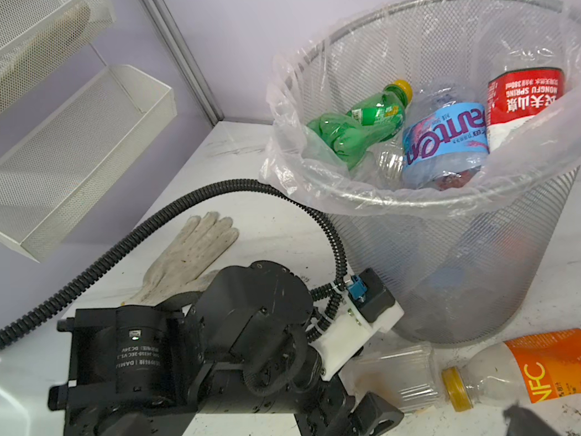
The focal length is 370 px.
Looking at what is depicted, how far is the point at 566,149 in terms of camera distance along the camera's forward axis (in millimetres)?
204

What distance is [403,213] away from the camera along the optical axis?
0.743ft

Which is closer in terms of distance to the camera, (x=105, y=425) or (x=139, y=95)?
(x=105, y=425)

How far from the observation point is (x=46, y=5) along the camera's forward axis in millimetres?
614

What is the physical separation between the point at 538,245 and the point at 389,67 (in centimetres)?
23.0

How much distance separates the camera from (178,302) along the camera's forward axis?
301mm

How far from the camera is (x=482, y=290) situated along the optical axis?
316 mm

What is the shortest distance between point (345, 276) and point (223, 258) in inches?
14.43

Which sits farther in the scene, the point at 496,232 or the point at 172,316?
the point at 172,316

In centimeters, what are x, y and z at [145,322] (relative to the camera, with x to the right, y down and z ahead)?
(-9.8, 6.7, 26.5)

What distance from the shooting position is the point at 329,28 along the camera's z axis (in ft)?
1.254

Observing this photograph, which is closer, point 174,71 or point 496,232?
point 496,232

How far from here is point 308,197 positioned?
0.259 meters

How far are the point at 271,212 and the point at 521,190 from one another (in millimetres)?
496

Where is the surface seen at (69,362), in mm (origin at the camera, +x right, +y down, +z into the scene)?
(-130, 80, 235)

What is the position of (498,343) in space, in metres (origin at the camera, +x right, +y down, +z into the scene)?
(0.223, 0.125, 0.379)

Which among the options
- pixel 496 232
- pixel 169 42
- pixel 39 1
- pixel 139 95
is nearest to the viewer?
pixel 496 232

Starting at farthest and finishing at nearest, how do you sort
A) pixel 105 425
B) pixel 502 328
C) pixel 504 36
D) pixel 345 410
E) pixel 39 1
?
1. pixel 39 1
2. pixel 502 328
3. pixel 504 36
4. pixel 345 410
5. pixel 105 425

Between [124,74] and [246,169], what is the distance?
10.54 inches

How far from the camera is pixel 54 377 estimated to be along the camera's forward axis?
0.744 ft

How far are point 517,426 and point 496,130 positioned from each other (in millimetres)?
281

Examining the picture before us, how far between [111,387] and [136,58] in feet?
2.302

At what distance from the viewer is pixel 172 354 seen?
0.861 ft
